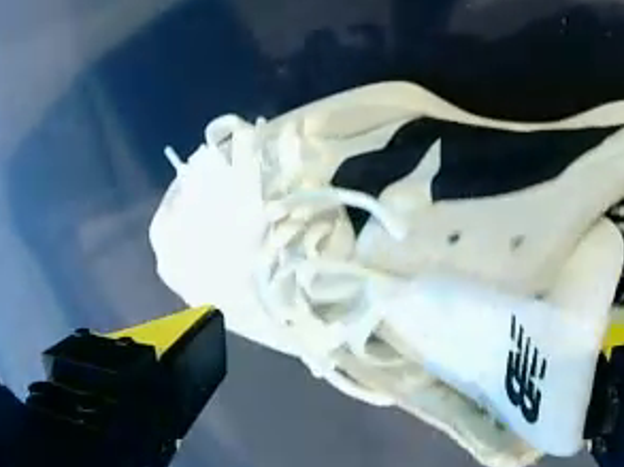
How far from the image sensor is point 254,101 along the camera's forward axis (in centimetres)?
22.3

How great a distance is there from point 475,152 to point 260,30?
0.473ft

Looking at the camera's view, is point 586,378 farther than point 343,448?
No

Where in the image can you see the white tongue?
(539, 367)

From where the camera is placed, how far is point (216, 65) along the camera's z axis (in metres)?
0.228

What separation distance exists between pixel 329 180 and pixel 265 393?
0.656 ft

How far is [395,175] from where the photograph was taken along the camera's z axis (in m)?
0.122

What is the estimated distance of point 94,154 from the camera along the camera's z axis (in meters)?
0.298

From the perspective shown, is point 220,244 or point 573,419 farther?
point 220,244

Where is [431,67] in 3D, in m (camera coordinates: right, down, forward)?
(0.051, -0.071, 0.179)

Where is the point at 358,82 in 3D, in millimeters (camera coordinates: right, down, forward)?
(21, -68, 196)

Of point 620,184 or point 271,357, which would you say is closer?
point 620,184

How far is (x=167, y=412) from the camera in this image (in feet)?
0.284

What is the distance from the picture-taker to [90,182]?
0.310 meters

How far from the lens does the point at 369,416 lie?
260 mm

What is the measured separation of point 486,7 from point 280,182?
0.112 metres

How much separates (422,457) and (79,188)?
0.306 metres

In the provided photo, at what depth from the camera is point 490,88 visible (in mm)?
171
